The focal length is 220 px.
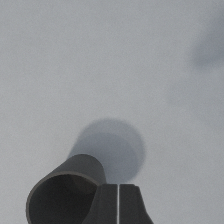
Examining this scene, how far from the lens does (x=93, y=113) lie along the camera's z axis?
0.275m

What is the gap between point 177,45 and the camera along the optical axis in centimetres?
25.9

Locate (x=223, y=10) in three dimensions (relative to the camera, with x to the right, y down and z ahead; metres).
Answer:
(0.133, -0.120, 0.251)

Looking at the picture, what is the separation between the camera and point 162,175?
28.5 centimetres

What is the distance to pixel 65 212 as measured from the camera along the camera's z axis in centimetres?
25.4

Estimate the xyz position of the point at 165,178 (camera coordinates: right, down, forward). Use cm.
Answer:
(7.2, 9.0, 28.6)

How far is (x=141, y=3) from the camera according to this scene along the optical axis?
0.253 m

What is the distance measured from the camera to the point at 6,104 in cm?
27.7

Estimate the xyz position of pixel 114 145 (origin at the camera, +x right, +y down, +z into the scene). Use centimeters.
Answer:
(0.4, 4.4, 28.1)

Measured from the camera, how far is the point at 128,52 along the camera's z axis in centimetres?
26.3

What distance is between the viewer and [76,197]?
0.922ft

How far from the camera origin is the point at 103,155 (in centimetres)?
28.4
